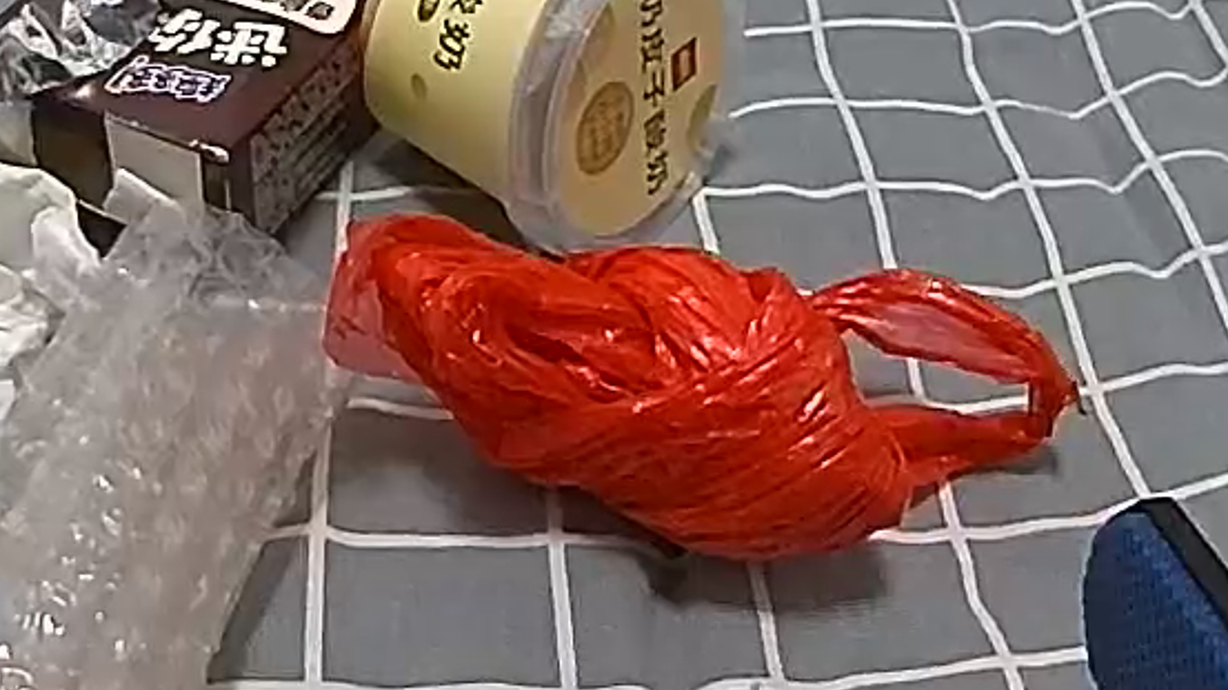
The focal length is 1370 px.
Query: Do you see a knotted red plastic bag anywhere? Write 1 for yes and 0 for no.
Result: 1
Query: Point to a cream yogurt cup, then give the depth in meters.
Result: (x=547, y=76), 0.304 metres
